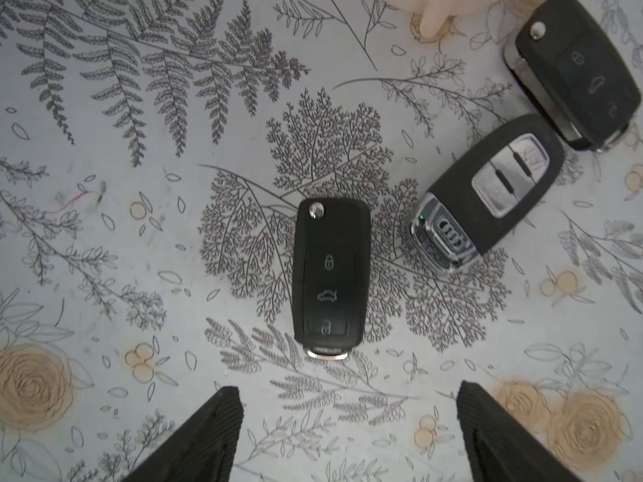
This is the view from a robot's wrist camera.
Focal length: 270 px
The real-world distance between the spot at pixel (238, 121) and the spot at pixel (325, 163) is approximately 4 cm.
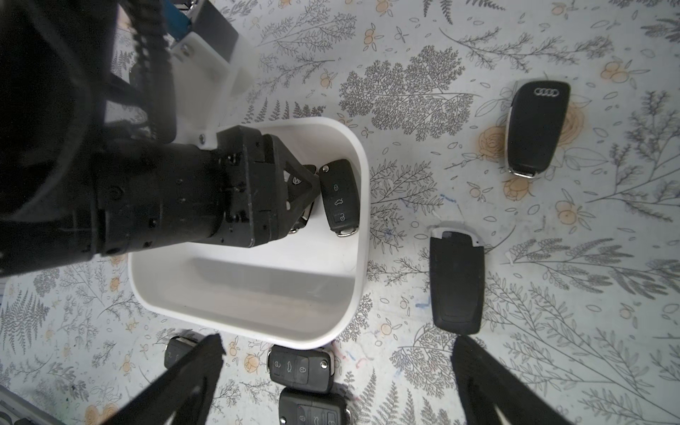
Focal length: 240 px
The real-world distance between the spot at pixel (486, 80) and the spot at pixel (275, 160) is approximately 20 cm.
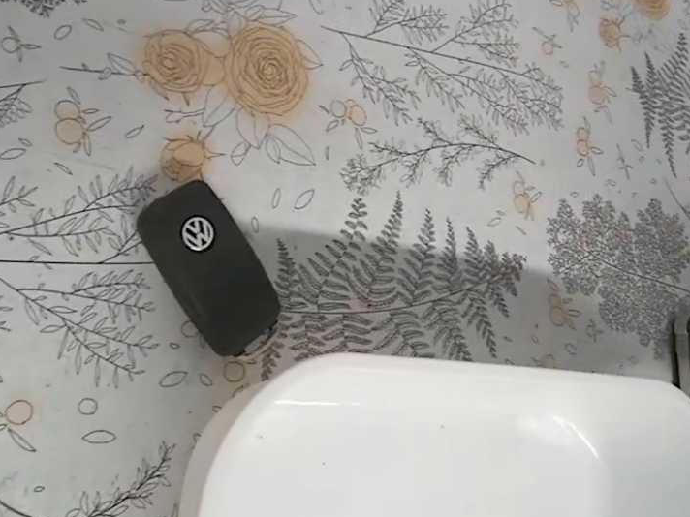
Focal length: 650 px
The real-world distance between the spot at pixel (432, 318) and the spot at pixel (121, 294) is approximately 15 cm.
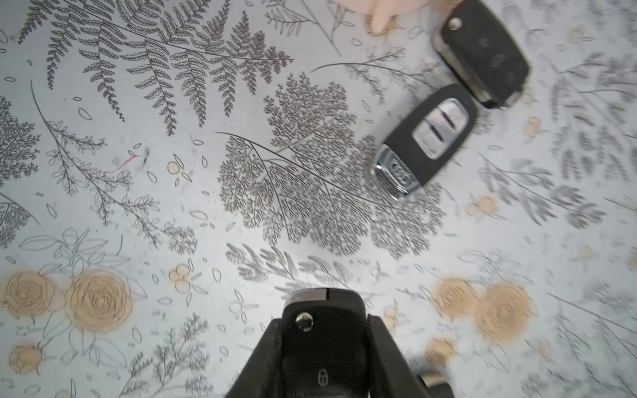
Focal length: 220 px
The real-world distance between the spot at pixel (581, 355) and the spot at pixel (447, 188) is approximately 17 cm.
